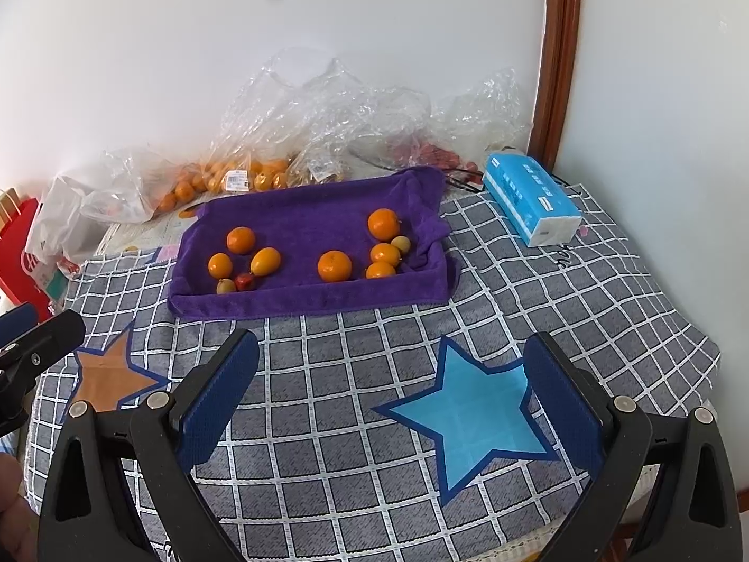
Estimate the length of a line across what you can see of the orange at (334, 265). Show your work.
Actual size ≈ 4.1 cm
Edge pixels: (317, 267), (352, 265)
Size in the image = √((352 - 317)² + (267 - 265)²) = 35 px
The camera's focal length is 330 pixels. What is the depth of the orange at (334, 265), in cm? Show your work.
Depth = focal length × actual size / size in the image = 330 × 4.1 / 35 = 38.7 cm
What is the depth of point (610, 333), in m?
0.305
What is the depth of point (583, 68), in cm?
49.4
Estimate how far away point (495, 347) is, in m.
0.311
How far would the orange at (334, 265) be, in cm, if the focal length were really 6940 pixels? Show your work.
Depth = focal length × actual size / size in the image = 6940 × 4.1 / 35 = 813.0 cm
